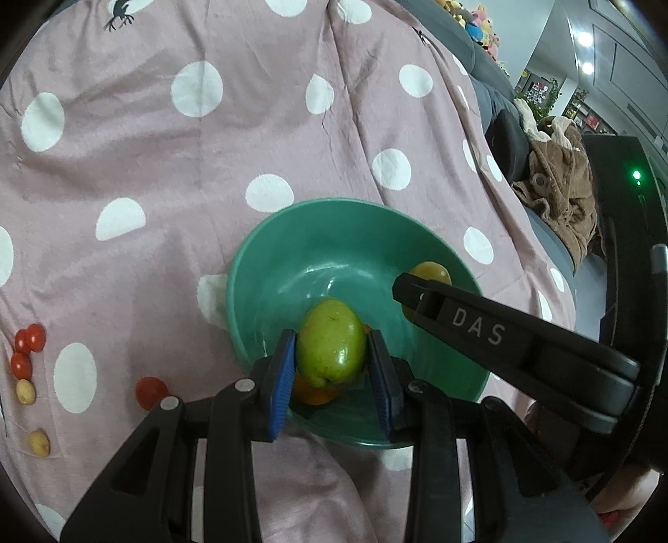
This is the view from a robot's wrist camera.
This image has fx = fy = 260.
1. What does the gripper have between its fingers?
A green fruit
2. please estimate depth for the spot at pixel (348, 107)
34.6 cm
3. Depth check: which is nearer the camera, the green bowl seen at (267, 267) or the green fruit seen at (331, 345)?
The green fruit
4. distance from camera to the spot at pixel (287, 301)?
22.5 cm
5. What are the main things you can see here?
A gripper, a bowl, fruit, small tomatoes and a spotted cloth
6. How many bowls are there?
One
